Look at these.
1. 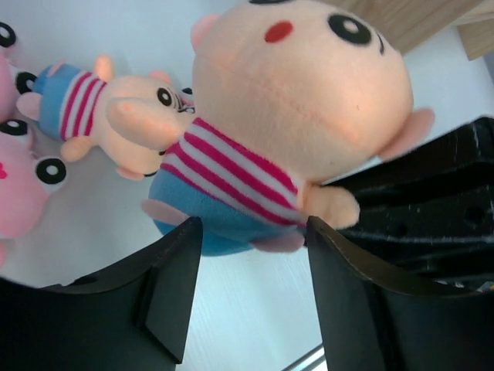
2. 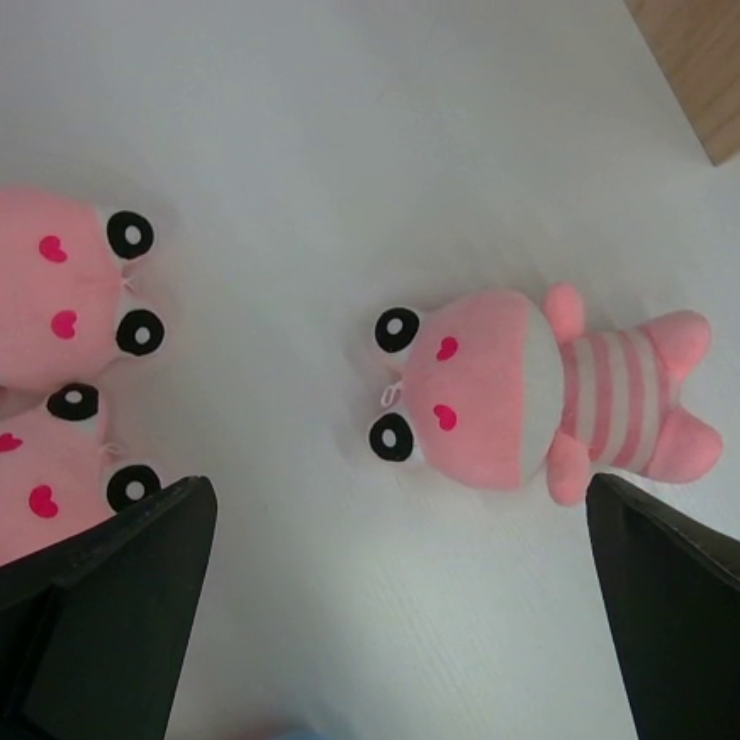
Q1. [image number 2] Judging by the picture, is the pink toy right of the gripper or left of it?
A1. Right

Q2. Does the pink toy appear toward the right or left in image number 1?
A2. Left

